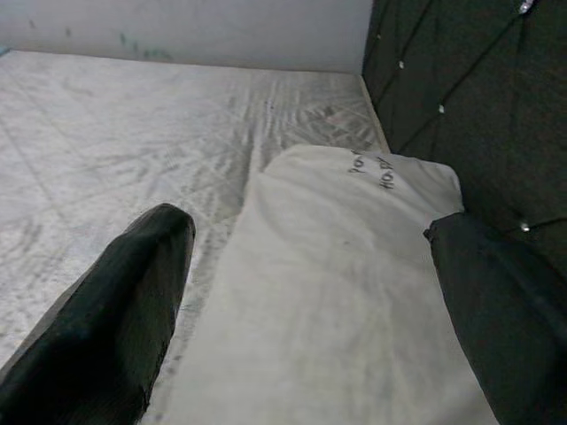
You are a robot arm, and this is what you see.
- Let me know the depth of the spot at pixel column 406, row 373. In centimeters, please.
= 28.1
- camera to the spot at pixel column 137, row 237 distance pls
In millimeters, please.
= 75
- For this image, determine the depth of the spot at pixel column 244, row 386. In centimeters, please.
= 29.4
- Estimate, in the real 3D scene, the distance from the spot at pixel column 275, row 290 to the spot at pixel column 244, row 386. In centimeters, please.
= 9.3
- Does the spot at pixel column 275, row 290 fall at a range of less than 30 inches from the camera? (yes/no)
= Yes.
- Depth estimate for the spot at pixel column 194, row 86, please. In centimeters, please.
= 113.3
